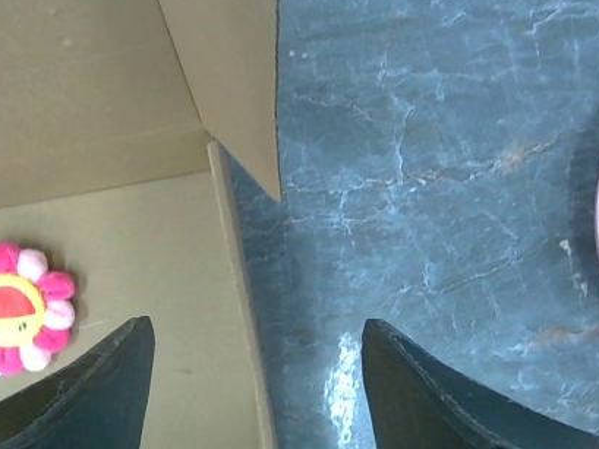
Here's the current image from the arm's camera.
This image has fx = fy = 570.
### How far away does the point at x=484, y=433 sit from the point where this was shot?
0.077 m

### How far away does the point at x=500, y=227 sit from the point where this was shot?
0.321 m

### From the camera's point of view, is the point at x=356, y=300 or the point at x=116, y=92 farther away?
The point at x=356, y=300

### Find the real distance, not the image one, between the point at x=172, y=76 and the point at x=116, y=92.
0.023 m

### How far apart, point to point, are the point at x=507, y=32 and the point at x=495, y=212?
0.102 m

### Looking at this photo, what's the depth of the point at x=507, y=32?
0.331 m

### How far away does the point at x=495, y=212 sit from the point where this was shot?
0.322 m

